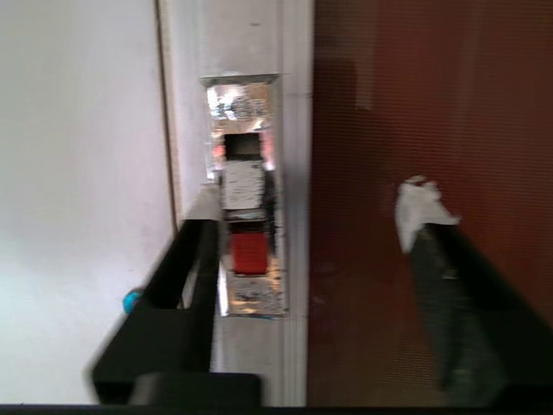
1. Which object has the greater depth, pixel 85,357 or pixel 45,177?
pixel 85,357
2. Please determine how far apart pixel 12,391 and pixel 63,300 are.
189 mm
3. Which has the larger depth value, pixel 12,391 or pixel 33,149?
pixel 12,391
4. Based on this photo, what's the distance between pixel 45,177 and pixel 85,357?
261 mm
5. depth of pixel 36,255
490 mm
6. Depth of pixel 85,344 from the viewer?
525 mm
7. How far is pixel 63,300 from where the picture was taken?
507 mm
